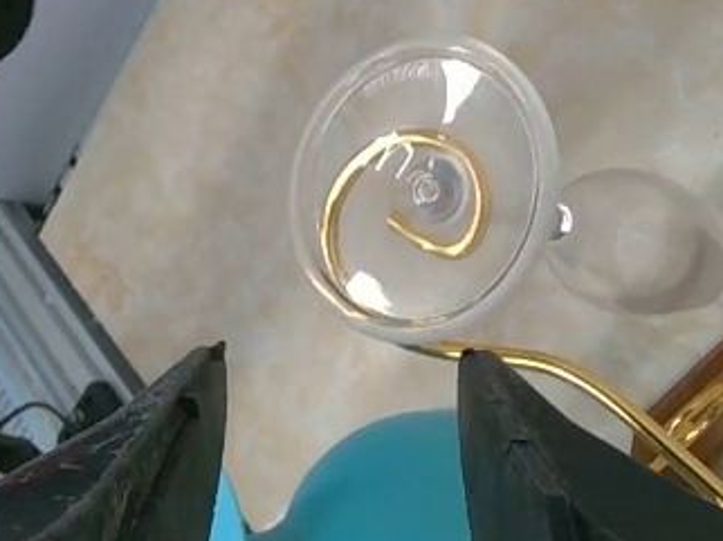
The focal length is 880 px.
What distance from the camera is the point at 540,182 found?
0.18 m

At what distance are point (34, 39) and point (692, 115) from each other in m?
0.51

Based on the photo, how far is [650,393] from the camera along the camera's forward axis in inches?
17.30

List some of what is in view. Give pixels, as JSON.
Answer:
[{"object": "clear wine glass", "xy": [423, 187]}]

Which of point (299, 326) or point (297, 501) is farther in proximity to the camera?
point (299, 326)

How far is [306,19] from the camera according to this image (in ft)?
1.89

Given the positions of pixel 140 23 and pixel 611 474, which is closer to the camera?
pixel 611 474

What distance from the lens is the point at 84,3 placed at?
69.4cm

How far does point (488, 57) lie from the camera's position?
0.611 feet

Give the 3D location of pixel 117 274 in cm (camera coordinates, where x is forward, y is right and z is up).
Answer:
(67.2, -18.5, -0.3)

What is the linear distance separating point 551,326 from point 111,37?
17.72 inches

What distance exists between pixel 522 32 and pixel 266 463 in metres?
0.31

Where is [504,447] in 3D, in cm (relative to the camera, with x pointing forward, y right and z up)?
(10.3, 1.7, -2.0)

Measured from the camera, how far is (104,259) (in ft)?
2.23

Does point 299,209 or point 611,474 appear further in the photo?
point 299,209

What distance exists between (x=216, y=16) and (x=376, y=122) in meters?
0.45

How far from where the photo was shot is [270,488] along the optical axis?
0.58 m

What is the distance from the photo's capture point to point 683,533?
0.07 metres
